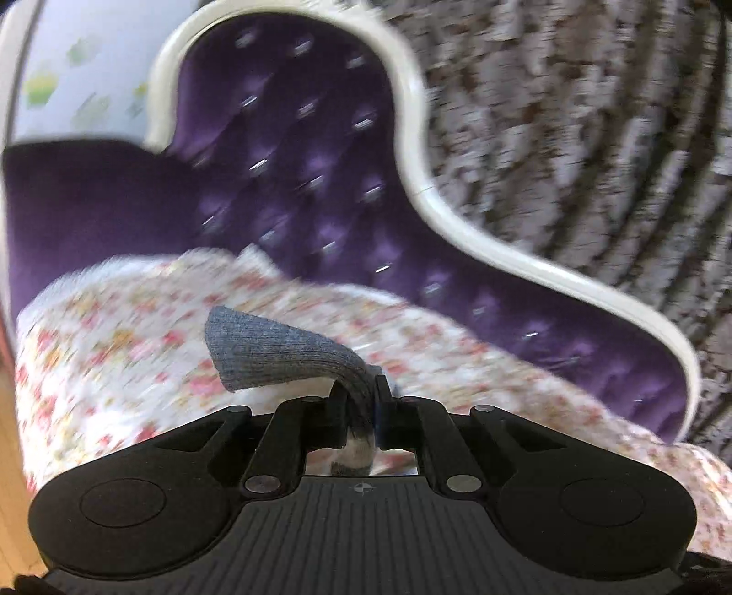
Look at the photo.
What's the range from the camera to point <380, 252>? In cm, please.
56.4 cm
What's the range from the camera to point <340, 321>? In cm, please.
46.2 cm
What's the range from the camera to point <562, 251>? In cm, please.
51.6 cm
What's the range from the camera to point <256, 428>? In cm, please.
8.9 cm
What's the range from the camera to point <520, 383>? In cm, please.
47.4 cm
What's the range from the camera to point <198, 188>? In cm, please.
48.4 cm
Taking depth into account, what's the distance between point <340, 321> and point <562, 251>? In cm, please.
39.8 cm
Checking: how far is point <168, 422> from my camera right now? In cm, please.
23.8 cm
